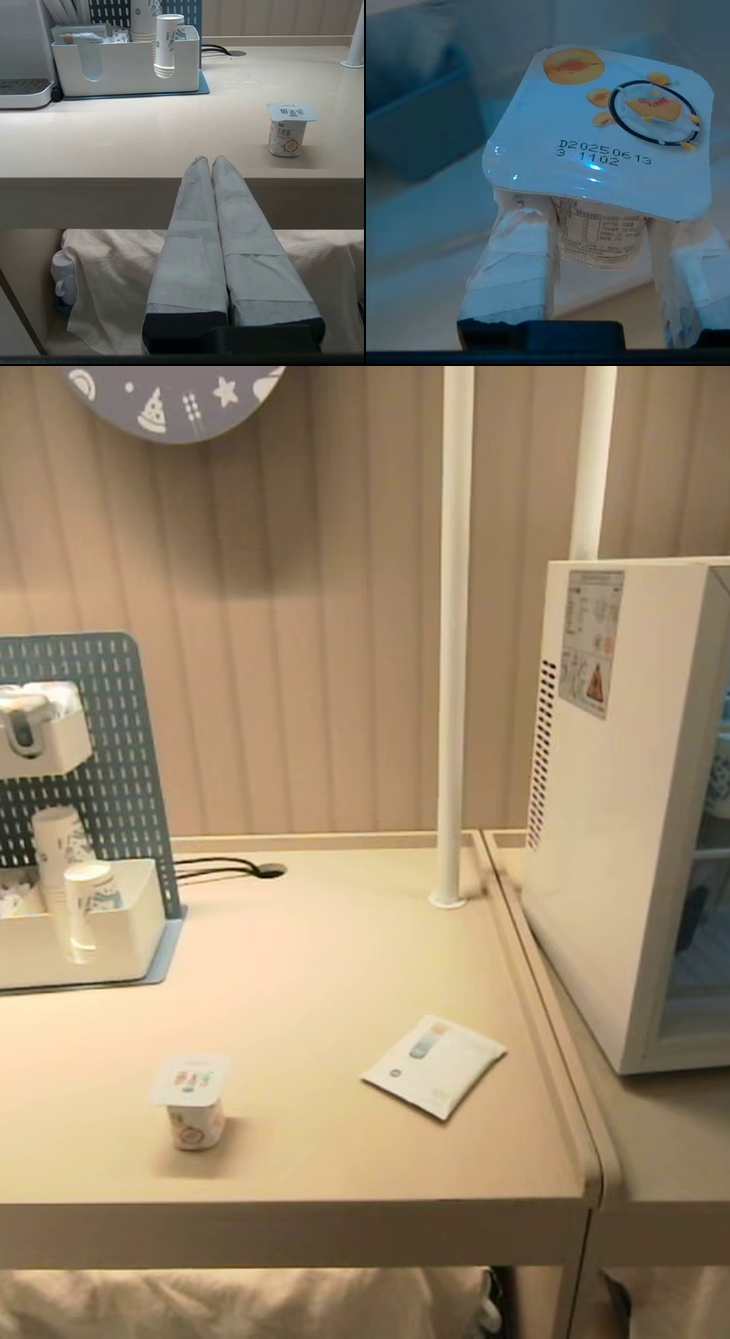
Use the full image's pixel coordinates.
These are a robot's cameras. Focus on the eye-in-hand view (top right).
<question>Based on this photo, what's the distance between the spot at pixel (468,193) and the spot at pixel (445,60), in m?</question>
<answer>0.093 metres.</answer>
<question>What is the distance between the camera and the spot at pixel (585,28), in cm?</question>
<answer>29.9 centimetres.</answer>
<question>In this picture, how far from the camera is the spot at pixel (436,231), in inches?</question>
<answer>9.3 inches.</answer>
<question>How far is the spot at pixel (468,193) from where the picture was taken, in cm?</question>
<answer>25.1 centimetres.</answer>
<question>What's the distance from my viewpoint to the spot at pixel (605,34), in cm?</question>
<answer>30.6 centimetres.</answer>
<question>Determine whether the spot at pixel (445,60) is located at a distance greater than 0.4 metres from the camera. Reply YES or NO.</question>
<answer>NO.</answer>
